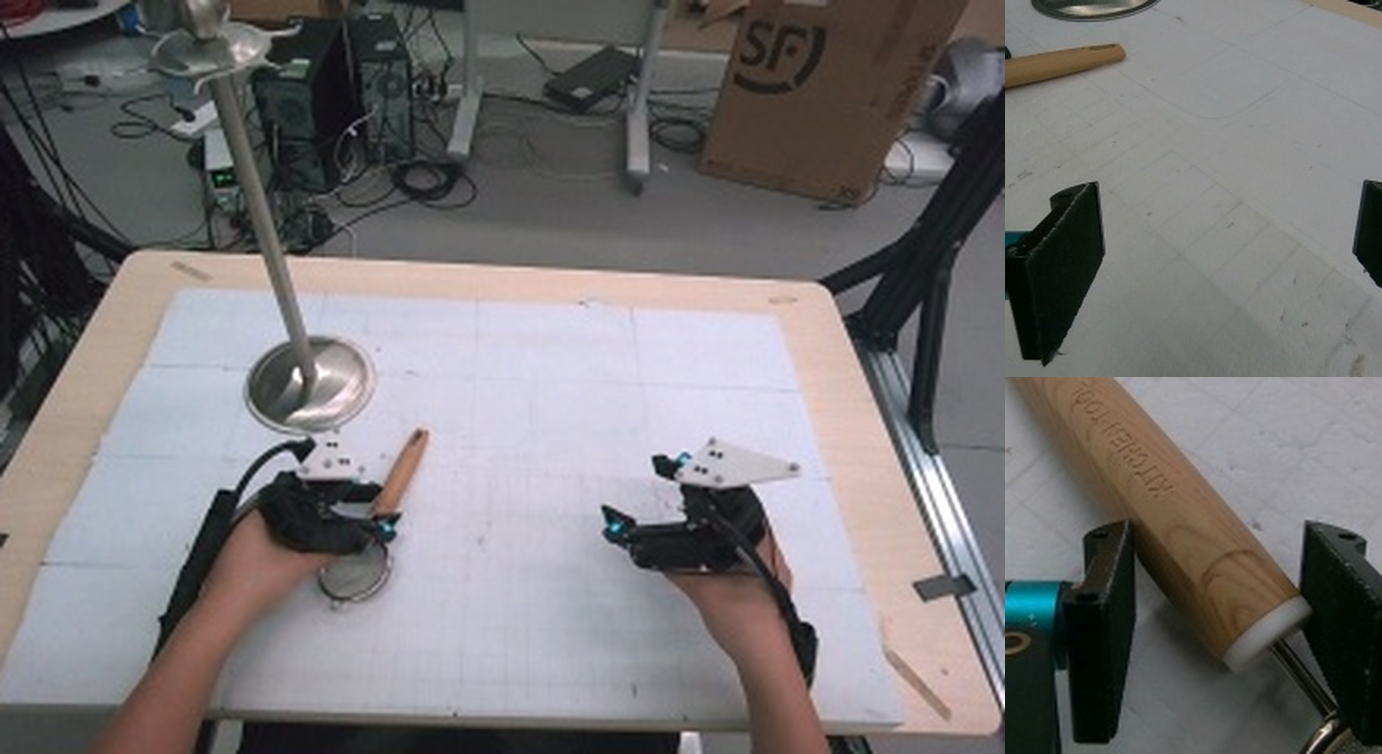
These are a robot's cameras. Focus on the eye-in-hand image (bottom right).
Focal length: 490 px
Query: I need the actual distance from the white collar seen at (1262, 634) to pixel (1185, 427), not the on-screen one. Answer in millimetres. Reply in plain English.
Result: Straight-line distance, the white collar seen at (1262, 634) to pixel (1185, 427): 67 millimetres.
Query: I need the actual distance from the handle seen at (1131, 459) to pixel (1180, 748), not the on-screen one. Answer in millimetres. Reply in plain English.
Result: Straight-line distance, the handle seen at (1131, 459) to pixel (1180, 748): 59 millimetres.
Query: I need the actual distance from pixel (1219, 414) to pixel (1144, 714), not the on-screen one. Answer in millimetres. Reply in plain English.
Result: Straight-line distance, pixel (1219, 414) to pixel (1144, 714): 82 millimetres.
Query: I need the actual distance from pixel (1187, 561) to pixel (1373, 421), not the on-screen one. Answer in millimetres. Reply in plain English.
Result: Straight-line distance, pixel (1187, 561) to pixel (1373, 421): 84 millimetres.
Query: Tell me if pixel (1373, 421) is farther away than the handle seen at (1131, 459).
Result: Yep
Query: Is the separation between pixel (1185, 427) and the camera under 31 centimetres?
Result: Yep
